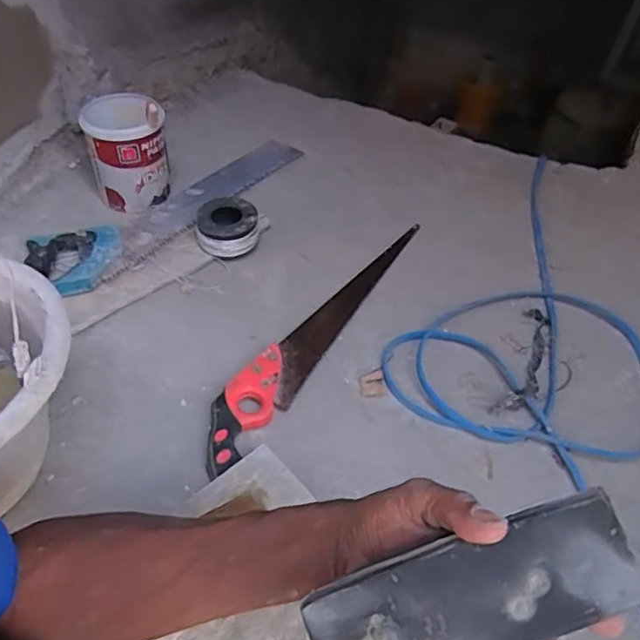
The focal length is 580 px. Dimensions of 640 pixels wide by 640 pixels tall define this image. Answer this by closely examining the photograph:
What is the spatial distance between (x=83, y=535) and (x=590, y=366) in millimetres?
596

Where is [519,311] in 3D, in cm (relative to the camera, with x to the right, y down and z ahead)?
(26.0, -1.2, 76.2)

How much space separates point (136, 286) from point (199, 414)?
0.213m

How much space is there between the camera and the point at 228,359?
2.182 feet

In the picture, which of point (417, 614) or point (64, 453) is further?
point (64, 453)

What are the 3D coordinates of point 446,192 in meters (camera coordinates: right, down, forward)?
(0.205, -0.207, 0.937)

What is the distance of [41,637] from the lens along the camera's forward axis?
32.5 cm

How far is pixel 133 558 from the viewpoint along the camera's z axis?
34.4 cm

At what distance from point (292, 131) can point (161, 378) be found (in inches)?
23.15

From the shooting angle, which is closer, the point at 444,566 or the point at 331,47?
the point at 444,566

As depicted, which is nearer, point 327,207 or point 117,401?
point 117,401

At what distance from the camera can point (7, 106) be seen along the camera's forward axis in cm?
72.0

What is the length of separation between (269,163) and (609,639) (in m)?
0.773

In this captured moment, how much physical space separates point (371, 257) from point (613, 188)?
0.479m

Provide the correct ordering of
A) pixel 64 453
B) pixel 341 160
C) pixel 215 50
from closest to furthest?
pixel 64 453 → pixel 341 160 → pixel 215 50

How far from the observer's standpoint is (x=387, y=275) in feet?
2.592

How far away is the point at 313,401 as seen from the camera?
2.068 ft

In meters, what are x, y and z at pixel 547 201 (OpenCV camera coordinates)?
(0.367, -0.192, 0.937)

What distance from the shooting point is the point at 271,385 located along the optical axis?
0.626m

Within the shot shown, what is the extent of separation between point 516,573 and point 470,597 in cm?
2.5

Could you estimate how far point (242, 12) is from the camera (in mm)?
1161

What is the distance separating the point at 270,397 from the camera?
2.032 ft

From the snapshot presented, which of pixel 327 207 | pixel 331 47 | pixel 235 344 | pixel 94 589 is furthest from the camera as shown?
pixel 331 47
